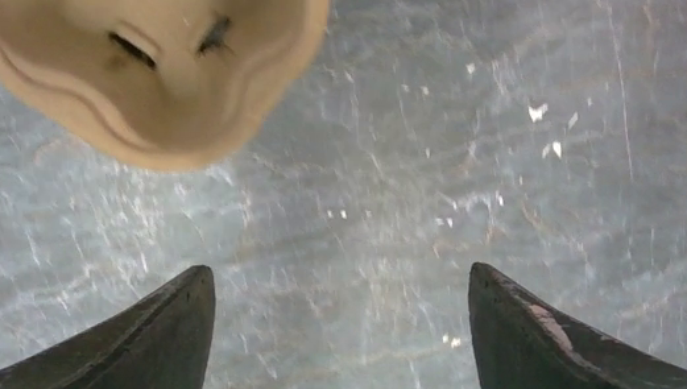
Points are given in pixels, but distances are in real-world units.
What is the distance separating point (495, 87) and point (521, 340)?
0.221 metres

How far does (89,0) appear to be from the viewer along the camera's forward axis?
204mm

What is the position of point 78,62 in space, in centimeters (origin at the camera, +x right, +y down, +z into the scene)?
(-9.4, -4.7, 20.3)

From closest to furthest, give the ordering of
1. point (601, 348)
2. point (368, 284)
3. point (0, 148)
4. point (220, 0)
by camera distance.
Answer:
point (601, 348) < point (220, 0) < point (0, 148) < point (368, 284)

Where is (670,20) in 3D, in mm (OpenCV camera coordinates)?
(177, -94, 306)

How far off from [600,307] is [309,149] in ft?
0.695

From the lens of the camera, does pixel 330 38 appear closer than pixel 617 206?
Yes

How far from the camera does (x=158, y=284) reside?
30.1 centimetres

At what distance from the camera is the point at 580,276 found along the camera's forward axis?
345 millimetres

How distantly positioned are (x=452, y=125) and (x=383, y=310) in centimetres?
11.2

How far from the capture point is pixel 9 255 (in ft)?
0.931

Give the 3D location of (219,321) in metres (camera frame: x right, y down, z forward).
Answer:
(-0.068, 0.070, 0.313)

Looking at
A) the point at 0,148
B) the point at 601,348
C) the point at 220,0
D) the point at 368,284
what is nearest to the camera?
the point at 601,348

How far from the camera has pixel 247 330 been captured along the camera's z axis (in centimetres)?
31.8

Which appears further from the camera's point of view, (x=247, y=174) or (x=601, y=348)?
(x=247, y=174)

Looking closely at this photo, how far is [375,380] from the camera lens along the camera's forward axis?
34.2 centimetres

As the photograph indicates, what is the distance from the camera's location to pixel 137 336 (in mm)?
96

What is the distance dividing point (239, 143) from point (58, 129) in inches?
4.54

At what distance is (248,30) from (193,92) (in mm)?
35

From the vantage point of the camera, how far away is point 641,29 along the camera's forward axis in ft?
1.002

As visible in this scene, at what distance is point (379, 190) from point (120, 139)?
145mm

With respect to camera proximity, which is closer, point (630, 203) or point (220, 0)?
point (220, 0)

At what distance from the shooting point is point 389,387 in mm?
345
